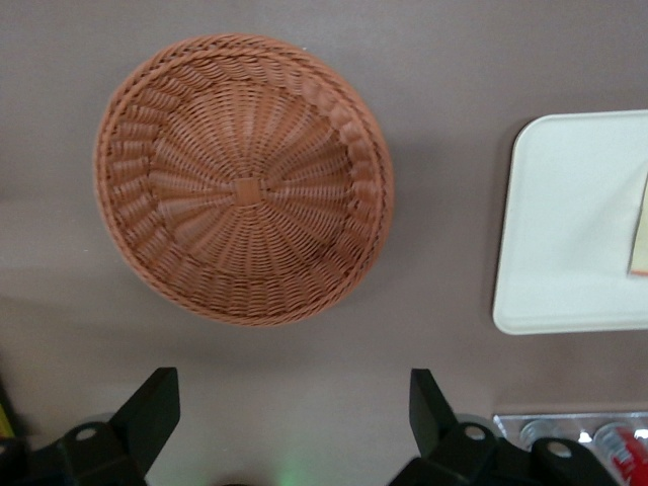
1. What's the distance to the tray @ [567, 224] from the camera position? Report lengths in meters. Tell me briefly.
Close to 0.449 m.
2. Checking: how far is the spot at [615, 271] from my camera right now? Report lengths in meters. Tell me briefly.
Its depth is about 0.473 m.
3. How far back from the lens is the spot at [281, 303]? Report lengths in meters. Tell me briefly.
Roughly 0.448 m from the viewpoint.
